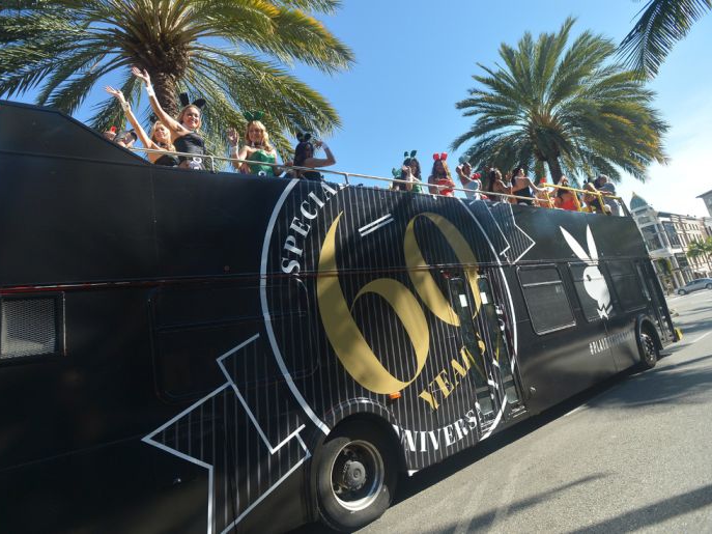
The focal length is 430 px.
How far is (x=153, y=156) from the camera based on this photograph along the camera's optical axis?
4.04 meters

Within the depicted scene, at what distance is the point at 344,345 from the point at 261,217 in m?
1.46

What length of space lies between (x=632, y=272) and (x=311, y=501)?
934cm

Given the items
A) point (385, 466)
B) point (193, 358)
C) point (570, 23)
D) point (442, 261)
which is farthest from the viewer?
point (570, 23)

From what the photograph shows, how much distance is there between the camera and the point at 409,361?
4648 mm

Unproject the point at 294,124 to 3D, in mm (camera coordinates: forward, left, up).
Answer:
(9500, 1370, 3175)

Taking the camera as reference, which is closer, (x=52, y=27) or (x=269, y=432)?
(x=269, y=432)

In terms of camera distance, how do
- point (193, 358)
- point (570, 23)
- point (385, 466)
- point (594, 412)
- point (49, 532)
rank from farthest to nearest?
1. point (570, 23)
2. point (594, 412)
3. point (385, 466)
4. point (193, 358)
5. point (49, 532)

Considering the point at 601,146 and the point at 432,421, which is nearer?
the point at 432,421

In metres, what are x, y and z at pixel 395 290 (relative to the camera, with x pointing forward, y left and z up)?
(4.80, -0.44, -0.27)

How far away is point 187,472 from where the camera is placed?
3008mm

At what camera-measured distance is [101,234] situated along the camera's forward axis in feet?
10.0

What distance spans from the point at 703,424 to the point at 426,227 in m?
4.00

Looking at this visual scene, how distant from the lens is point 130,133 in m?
5.01

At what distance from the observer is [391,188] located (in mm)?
5687

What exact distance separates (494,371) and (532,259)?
2263mm

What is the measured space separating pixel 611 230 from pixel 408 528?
8.60m

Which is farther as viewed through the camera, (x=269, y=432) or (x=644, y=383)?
(x=644, y=383)

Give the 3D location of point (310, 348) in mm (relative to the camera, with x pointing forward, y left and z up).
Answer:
(3890, 418, -750)

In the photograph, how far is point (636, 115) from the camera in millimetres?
14200

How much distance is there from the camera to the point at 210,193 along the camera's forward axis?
366cm

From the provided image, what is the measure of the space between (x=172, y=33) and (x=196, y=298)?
260 inches

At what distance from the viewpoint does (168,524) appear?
287cm
